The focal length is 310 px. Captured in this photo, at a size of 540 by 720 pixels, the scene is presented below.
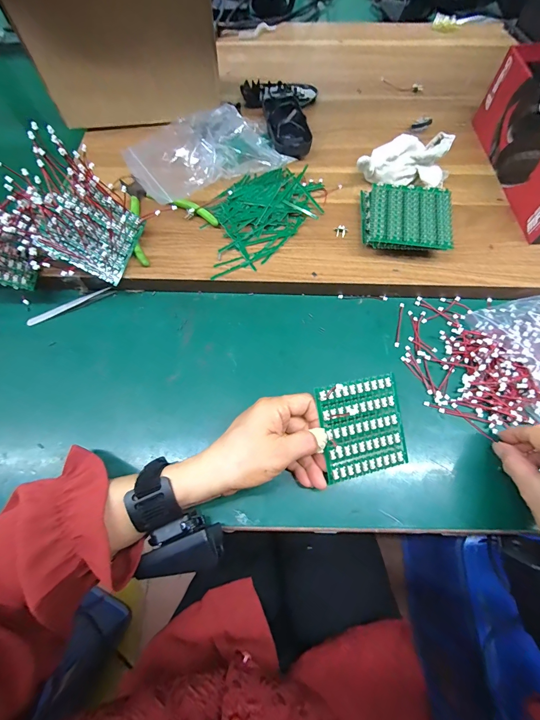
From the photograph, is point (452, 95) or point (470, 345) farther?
point (452, 95)

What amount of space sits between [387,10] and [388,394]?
2.575ft

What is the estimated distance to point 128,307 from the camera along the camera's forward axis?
384 mm

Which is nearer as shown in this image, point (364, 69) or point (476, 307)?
point (476, 307)

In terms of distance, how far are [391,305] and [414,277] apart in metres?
0.038

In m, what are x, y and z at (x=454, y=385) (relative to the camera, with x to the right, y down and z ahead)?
(0.197, 0.027, 0.333)

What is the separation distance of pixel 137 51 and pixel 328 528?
1.978 feet

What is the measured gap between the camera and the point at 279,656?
0.329 metres

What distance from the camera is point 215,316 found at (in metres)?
0.374

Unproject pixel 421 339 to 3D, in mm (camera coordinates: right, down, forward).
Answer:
(172, -24, 356)

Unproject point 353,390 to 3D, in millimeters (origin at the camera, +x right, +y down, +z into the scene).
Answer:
(77, 28, 289)

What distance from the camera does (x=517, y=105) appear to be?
14.87 inches

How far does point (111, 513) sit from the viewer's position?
0.238 metres

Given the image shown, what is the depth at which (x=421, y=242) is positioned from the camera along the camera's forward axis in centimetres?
34.0

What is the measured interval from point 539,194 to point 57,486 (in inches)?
22.53

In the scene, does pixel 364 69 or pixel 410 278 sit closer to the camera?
pixel 410 278

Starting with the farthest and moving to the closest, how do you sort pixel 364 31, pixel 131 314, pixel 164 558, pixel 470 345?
pixel 364 31, pixel 131 314, pixel 470 345, pixel 164 558

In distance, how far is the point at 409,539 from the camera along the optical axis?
0.881 meters

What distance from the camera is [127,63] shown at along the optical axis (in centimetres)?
40.9

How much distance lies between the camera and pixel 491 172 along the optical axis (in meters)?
0.422

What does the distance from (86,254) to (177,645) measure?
44.9 cm

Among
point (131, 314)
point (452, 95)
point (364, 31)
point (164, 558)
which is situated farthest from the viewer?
point (364, 31)

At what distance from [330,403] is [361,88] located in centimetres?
52.2
